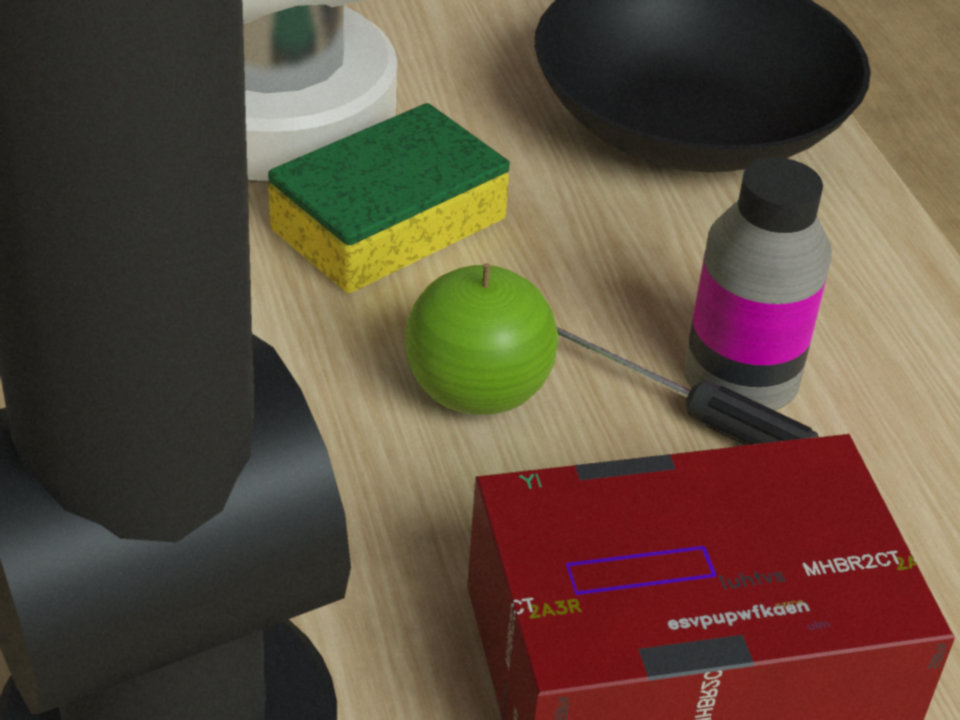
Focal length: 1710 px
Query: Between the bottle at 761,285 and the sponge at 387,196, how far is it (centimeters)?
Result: 17.3
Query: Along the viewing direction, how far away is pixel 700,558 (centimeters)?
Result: 55.2
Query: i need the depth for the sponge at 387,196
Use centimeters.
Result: 72.8
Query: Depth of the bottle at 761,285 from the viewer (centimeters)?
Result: 64.4
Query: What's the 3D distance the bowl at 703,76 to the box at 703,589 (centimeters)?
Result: 38.9
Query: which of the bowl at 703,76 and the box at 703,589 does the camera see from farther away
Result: bowl
